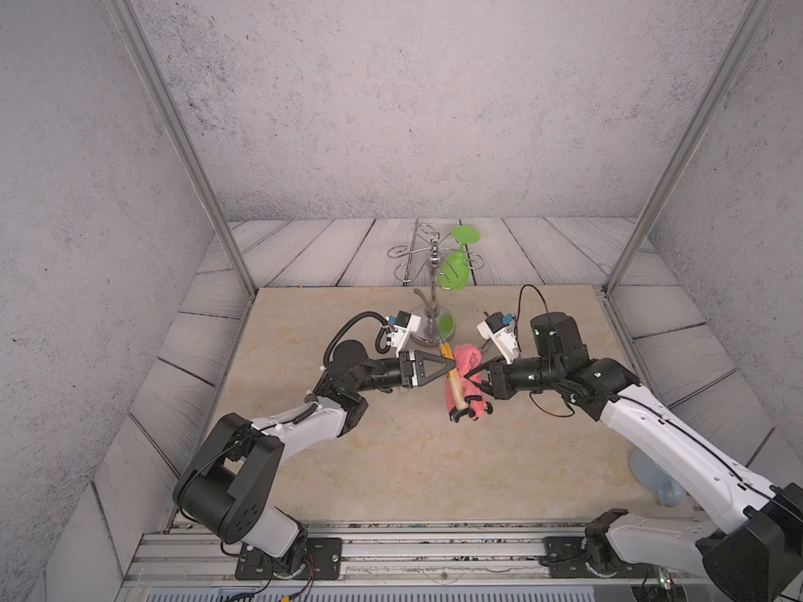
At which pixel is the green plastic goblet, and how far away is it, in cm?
(456, 264), 100.5 cm
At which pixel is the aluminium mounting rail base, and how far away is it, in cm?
(303, 561), 73.5 cm
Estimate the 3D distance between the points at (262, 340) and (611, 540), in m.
0.958
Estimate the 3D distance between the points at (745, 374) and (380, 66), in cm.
99.1
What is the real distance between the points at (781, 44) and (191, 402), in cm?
143.5
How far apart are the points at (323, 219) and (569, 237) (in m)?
0.729
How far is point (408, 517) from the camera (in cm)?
80.4
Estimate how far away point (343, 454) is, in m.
0.888
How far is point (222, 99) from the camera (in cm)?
84.1
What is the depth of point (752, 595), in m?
0.408
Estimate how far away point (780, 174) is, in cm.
69.7
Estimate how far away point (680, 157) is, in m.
0.917
